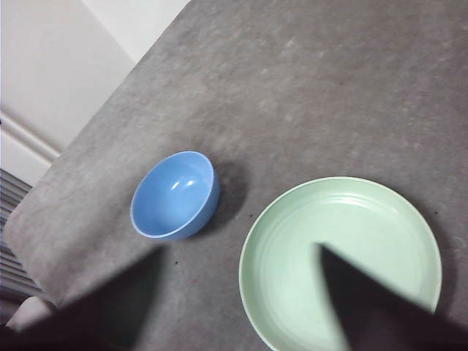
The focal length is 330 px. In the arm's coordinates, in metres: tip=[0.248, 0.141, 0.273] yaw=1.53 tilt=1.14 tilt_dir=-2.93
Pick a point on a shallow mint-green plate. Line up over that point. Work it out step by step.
Shallow mint-green plate: pixel (363, 219)
Where the gripper would land: below the picture
Gap right in the picture ≈ 0.027 m
Gap up in the picture ≈ 0.141 m
Picture right, in the arm's axes = (cos(yaw), sin(yaw)) = (cos(1.53), sin(1.53)) = (0.041, 0.999)
Picture up, in the arm's axes = (-sin(yaw), cos(yaw)) = (-0.999, 0.041)
Move = gap right × picture right + gap up × picture up = 0.027 × (0.041, 0.999) + 0.141 × (-0.999, 0.041) = (-0.140, 0.033) m
Target = tip + move = (0.248, 0.141) + (-0.140, 0.033) = (0.108, 0.174) m
Distance to move = √((-0.140)² + 0.033²) = 0.144 m
Lined up already (within 0.02 m)? 0.144 ≥ 0.02, so no
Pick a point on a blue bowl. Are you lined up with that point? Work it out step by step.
Blue bowl: pixel (174, 201)
Where the gripper would land: below the picture
Gap right in the picture ≈ -0.230 m
Gap up in the picture ≈ 0.239 m
Picture right, in the arm's axes = (cos(yaw), sin(yaw)) = (cos(1.53), sin(1.53)) = (0.041, 0.999)
Picture up, in the arm's axes = (-sin(yaw), cos(yaw)) = (-0.999, 0.041)
Move = gap right × picture right + gap up × picture up = -0.230 × (0.041, 0.999) + 0.239 × (-0.999, 0.041) = (-0.248, -0.220) m
Target = tip + move = (0.248, 0.141) + (-0.248, -0.220) = (0.000, -0.079) m
Distance to move = √((-0.248)² + (-0.220)²) = 0.332 m
Lined up (within 0.02 m)? 0.332 ≥ 0.02, so no
